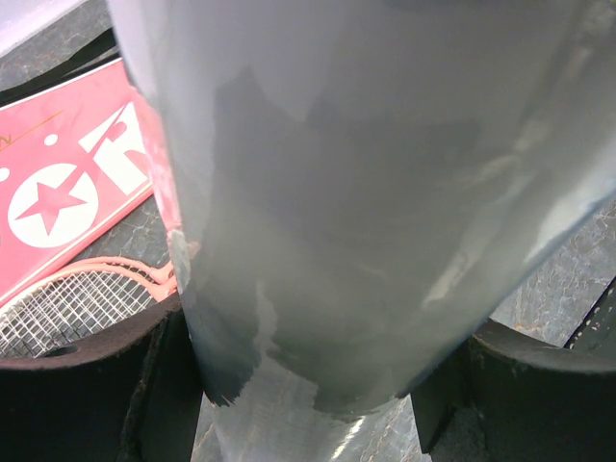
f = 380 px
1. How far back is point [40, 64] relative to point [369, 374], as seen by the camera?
391 mm.
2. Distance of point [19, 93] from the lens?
451 mm.
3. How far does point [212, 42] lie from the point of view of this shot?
44 mm.
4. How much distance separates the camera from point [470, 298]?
69 mm.
